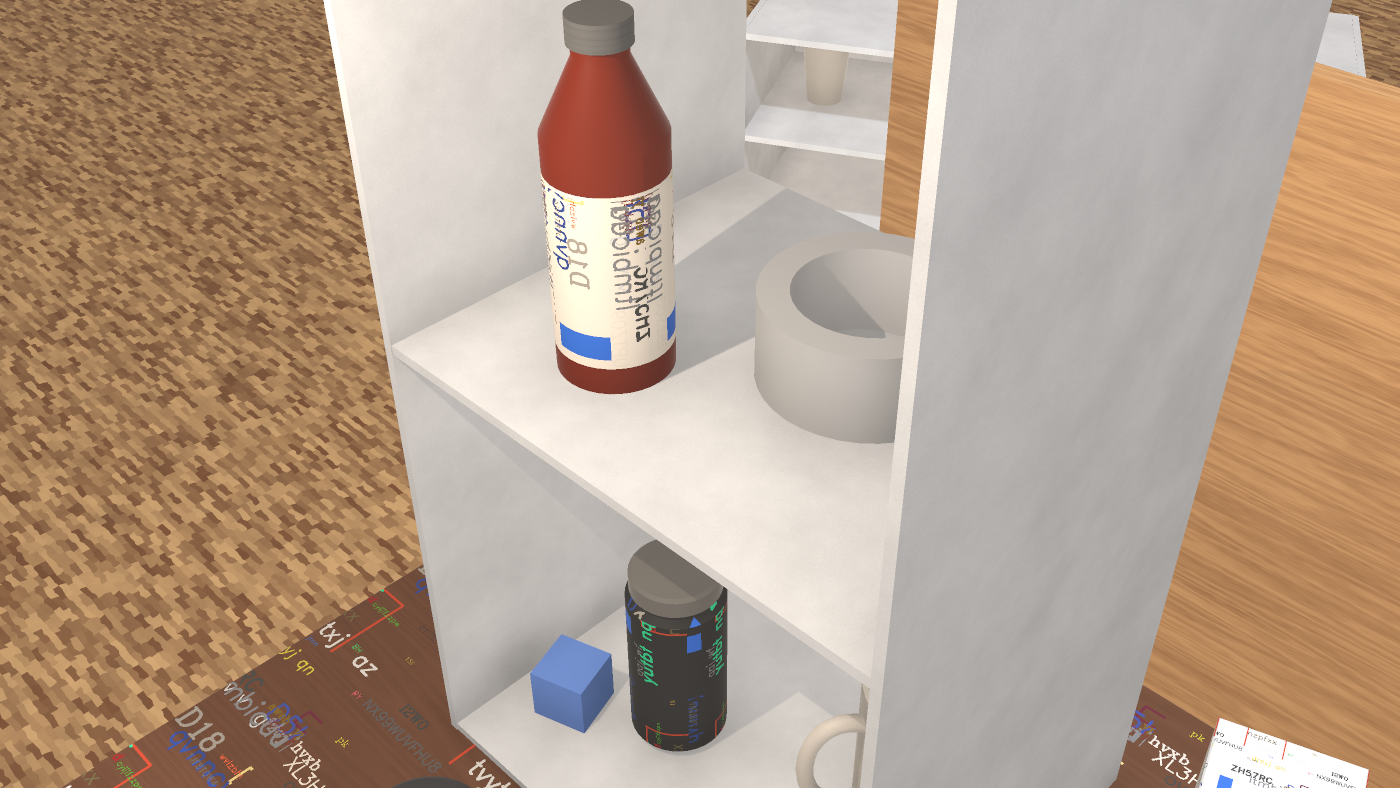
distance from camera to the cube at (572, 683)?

34.1 inches

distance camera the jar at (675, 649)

31.7 inches

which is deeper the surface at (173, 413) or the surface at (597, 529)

The surface at (173, 413)

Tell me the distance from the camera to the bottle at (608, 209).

24.1 inches

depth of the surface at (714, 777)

33.6 inches

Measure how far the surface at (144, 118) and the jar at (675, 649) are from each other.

105.1 inches

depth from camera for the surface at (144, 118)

120.9 inches

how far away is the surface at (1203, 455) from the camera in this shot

27.4 inches

